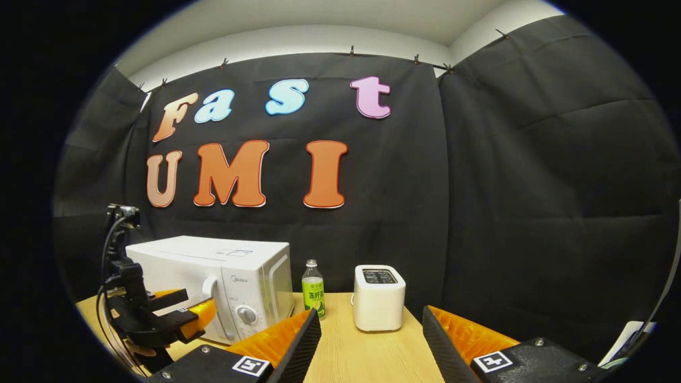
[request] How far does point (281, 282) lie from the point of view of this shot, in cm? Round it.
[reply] 47 cm.
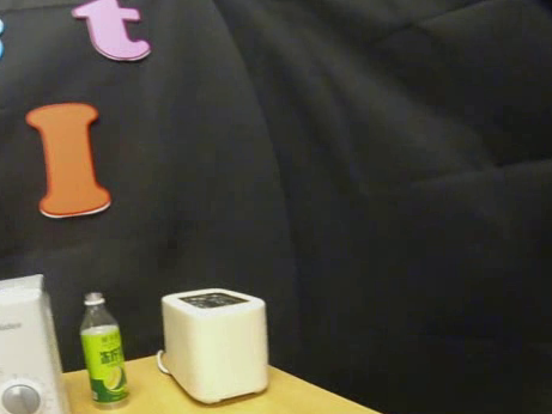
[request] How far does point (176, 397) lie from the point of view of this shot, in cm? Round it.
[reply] 52 cm.
